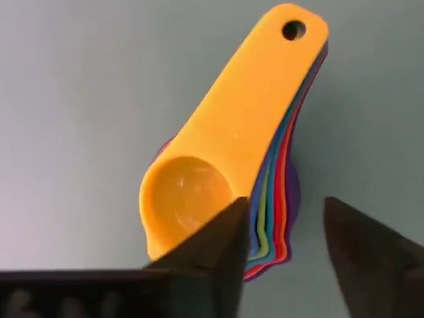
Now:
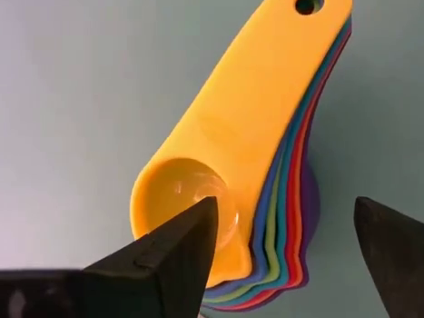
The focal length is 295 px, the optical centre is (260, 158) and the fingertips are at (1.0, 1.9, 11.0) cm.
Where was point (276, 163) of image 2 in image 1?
[266, 162]
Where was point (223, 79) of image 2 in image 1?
[224, 92]
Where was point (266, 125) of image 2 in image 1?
[260, 130]
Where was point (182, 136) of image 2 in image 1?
[187, 138]
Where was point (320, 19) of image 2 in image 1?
[302, 45]
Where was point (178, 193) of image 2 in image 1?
[180, 186]
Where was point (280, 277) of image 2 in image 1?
[268, 254]
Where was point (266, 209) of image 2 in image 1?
[258, 199]
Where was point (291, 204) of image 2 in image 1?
[278, 195]
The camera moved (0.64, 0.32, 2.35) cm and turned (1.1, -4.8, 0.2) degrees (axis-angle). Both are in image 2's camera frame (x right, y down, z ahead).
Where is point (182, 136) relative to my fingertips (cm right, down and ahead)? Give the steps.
In image 1: (187, 138)
Lens distortion: small
Corrected for the turn = (187, 138) rotated by (-1.1, 4.8, -0.2) degrees = (213, 144)
Disparity in x = 213 - 182 = 31 px
Pixels from centre = 213 - 260 = -47 px
Depth = (focal length * move right - pixels from centre * move ahead) / disparity = (295 * 0.64 - (-47) * 2.35) / 31 = (188.8 - (-110.45)) / 31 = 299.25 / 31 = 9.7 cm
Right of the camera = (x - centre x) * depth / focal length = (182 - 260) * 9.7 / 295 = -2.6 cm
Down from the camera = (y - centre y) * depth / focal length = (136 - 158) * 9.7 / 295 = -0.7 cm
Offset = (right, down, depth) - fingertips = (-2.6, -0.7, 9.7) - (1.0, 1.9, 11.0) = (-3.6, -2.6, -1.3) cm
Between the fingers? no
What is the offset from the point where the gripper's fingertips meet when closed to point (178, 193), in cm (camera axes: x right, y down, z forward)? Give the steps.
In image 1: (180, 186)
Lens distortion: small
Corrected for the turn = (180, 186) rotated by (-1.1, 4.8, -0.2) degrees = (206, 191)
Disparity in x = 206 - 178 = 28 px
Pixels from centre = 206 - 260 = -54 px
Depth = (focal length * move right - pixels from centre * move ahead) / disparity = (295 * 0.64 - (-54) * 2.35) / 28 = (188.8 - (-126.9)) / 28 = 315.7 / 28 = 11.3 cm
Right of the camera = (x - centre x) * depth / focal length = (178 - 260) * 11.3 / 295 = -3.1 cm
Down from the camera = (y - centre y) * depth / focal length = (193 - 158) * 11.3 / 295 = 1.3 cm
Offset = (right, down, depth) - fingertips = (-3.1, 1.3, 11.3) - (1.0, 1.9, 11.0) = (-4.1, -0.6, 0.3) cm
Between the fingers? maybe
